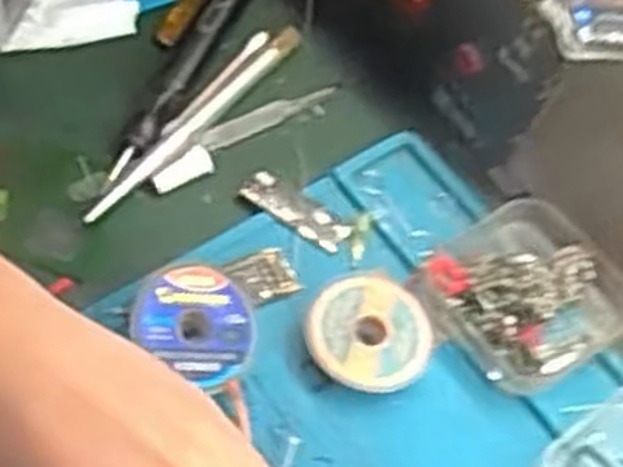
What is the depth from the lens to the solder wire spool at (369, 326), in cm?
38.9
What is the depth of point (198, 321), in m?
0.378
